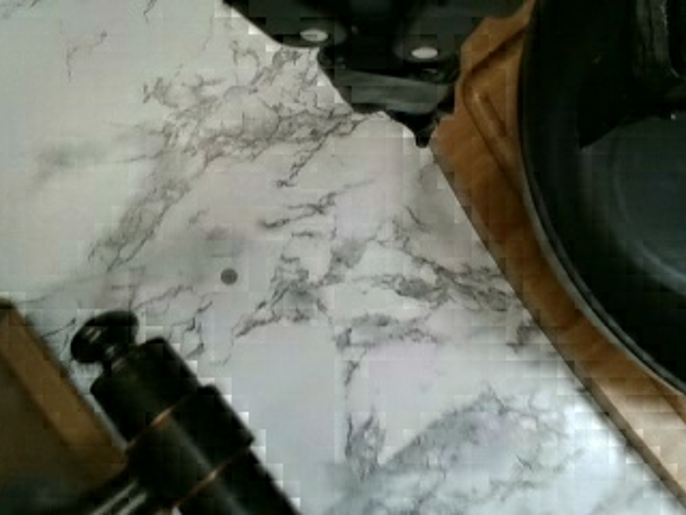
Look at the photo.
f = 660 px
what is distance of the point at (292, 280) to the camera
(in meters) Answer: 0.252
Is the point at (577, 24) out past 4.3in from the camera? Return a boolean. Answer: true
